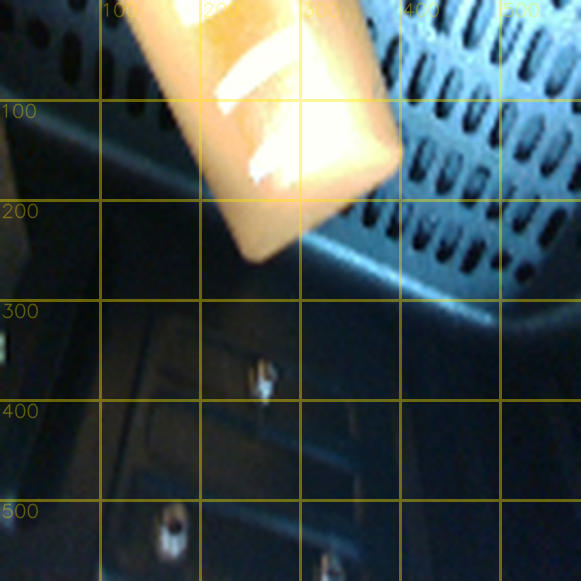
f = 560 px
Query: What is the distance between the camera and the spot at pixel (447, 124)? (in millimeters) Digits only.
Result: 215
